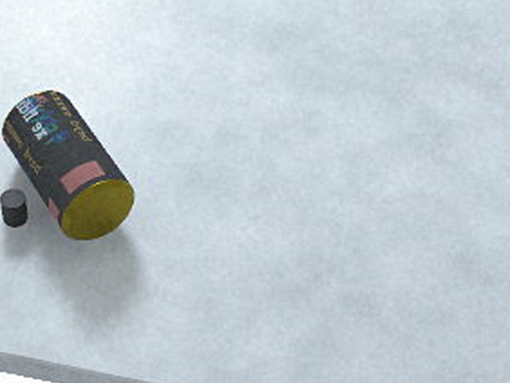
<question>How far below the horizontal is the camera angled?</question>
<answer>about 49°</answer>
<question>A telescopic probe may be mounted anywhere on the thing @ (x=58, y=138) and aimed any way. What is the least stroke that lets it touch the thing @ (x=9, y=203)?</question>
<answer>about 10 mm</answer>
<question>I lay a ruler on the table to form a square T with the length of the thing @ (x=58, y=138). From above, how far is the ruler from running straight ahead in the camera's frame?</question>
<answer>about 57°</answer>
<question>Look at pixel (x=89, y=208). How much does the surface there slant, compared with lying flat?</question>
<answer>about 89°</answer>
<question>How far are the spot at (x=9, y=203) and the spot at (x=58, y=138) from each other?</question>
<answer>about 67 mm</answer>
